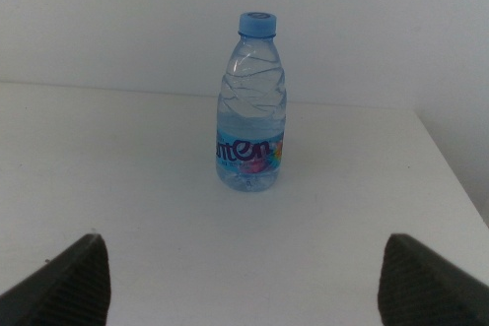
Measured left/right from the fingertips, the bottle seen at (x=251, y=98) sits 2.0 centimetres to the right.
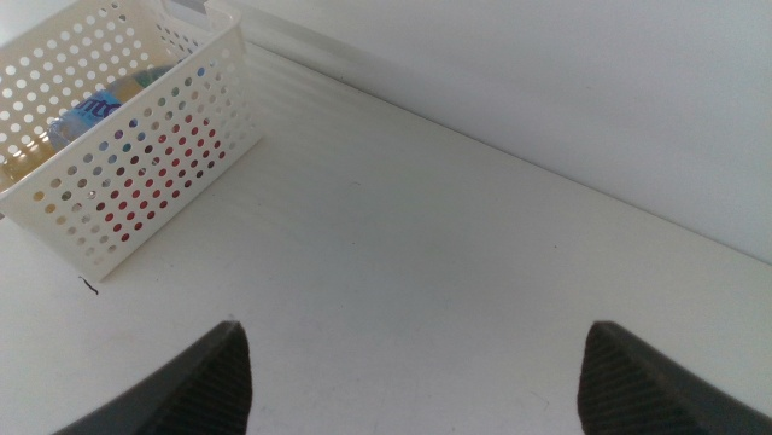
Measured left/right from the fingertips, the white perforated basket seen at (x=113, y=186) sits 23.5 centimetres to the left.
